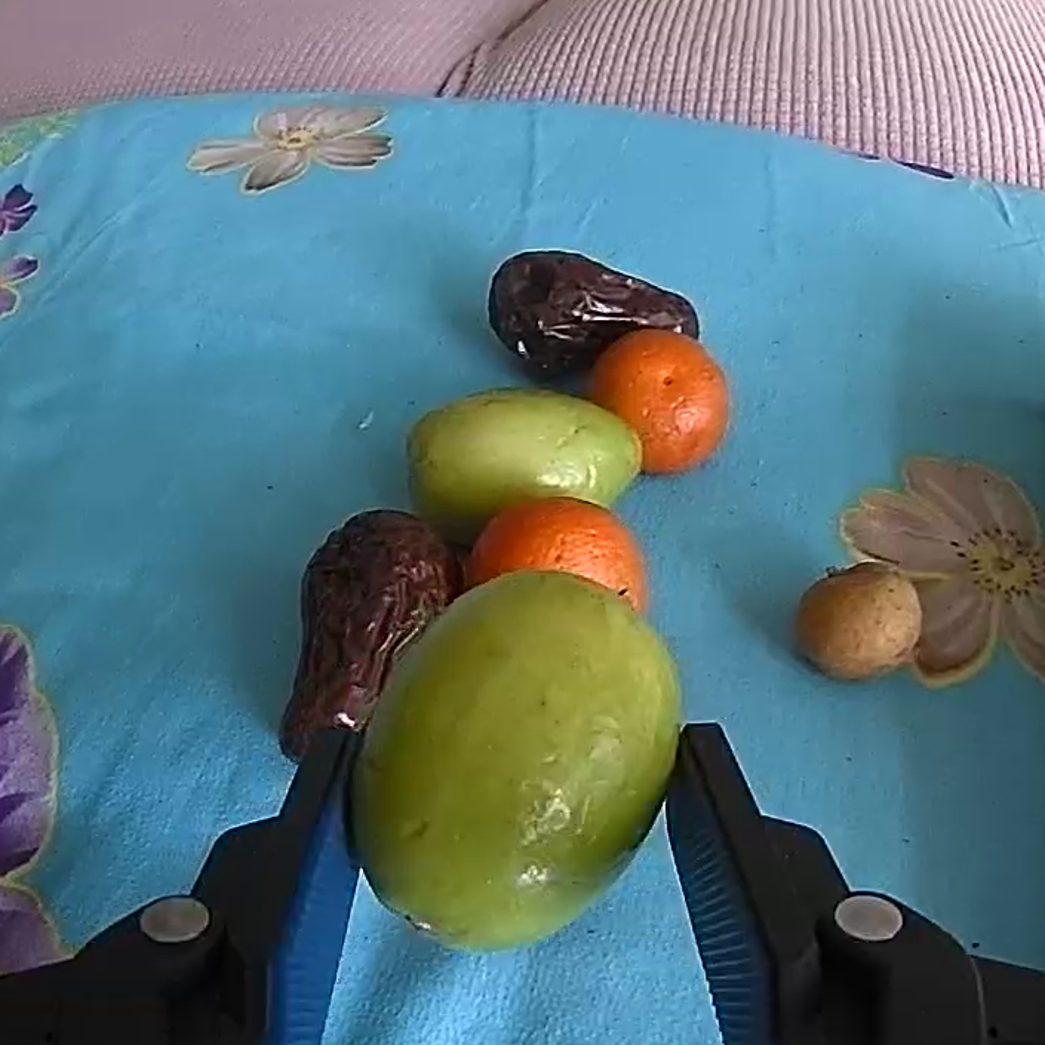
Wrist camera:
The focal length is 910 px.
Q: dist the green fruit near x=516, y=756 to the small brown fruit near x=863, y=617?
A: ~10.1 cm
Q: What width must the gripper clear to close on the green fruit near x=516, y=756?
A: ~3.6 cm
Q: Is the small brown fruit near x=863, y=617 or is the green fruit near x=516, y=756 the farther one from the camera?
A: the small brown fruit
